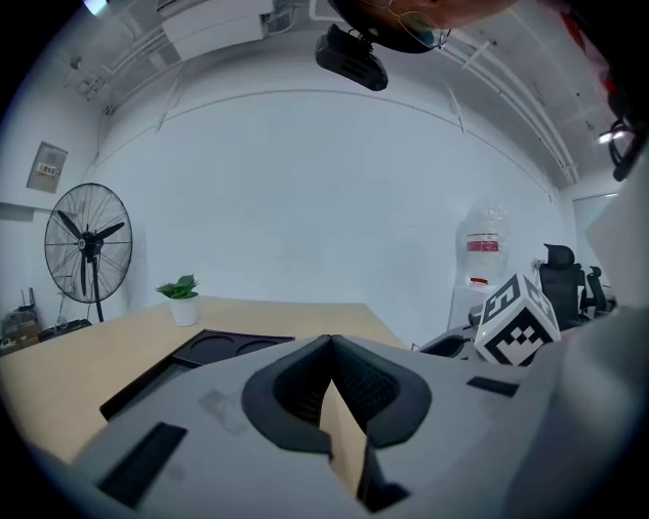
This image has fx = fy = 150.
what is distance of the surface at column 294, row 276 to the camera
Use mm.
750 mm

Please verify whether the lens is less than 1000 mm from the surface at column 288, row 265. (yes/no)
yes

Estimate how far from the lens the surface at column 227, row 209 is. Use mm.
708 mm

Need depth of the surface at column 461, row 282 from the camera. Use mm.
728 mm

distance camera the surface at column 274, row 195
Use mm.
725 mm

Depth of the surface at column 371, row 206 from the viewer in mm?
764 mm

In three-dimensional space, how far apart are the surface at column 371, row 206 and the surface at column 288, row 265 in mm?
519 mm

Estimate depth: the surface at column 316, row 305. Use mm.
661 mm

